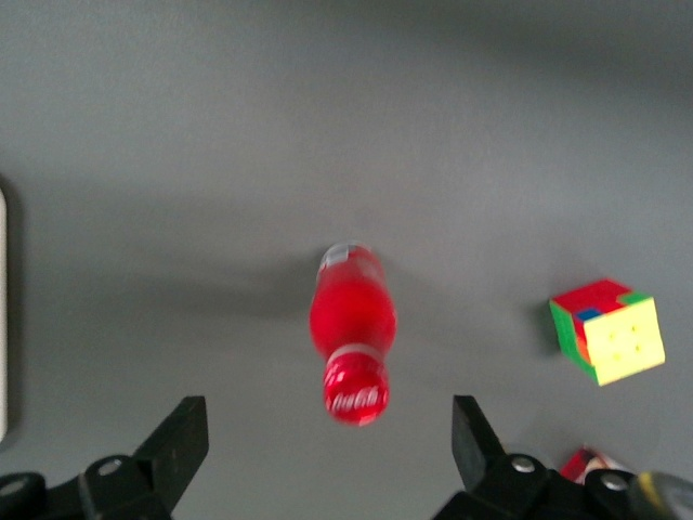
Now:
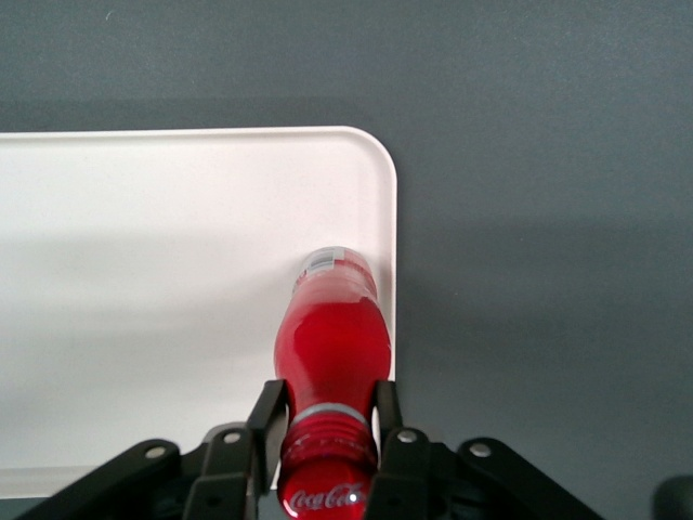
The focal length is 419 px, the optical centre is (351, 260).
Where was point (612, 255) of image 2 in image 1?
[207, 309]
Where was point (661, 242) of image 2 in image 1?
[248, 306]
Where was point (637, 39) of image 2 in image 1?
[223, 143]
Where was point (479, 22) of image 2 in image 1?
[92, 102]
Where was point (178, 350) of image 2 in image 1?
out of view
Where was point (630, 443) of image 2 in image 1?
[229, 469]
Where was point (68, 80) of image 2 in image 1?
out of view
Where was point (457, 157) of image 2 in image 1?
[73, 204]
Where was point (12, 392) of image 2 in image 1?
out of view
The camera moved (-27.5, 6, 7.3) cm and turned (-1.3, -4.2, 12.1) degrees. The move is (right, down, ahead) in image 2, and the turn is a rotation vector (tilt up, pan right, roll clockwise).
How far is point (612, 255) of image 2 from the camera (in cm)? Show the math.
Match in image 1: (207, 309)
Lens distortion: small
Corrected for the turn = (207, 309) rotated by (1.3, 4.2, -12.1) degrees = (253, 324)
Disparity in x = 253 - 612 = -359 px
Pixels from centre = 253 - 351 = -98 px
Depth = (focal length * move right - pixels from centre * move ahead) / disparity = (419 * (-27.5) - (-98) * 7.3) / (-359) = (-11522.5 - (-715.4)) / (-359) = -10807.1 / (-359) = 30.1 cm
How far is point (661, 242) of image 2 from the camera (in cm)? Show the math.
Match in image 1: (248, 306)
Lens distortion: small
Corrected for the turn = (248, 306) rotated by (1.3, 4.2, -12.1) degrees = (291, 313)
Disparity in x = 291 - 661 = -370 px
Pixels from centre = 291 - 351 = -60 px
Depth = (focal length * move right - pixels from centre * move ahead) / disparity = (419 * (-27.5) - (-60) * 7.3) / (-370) = (-11522.5 - (-438)) / (-370) = -11084.5 / (-370) = 30.0 cm
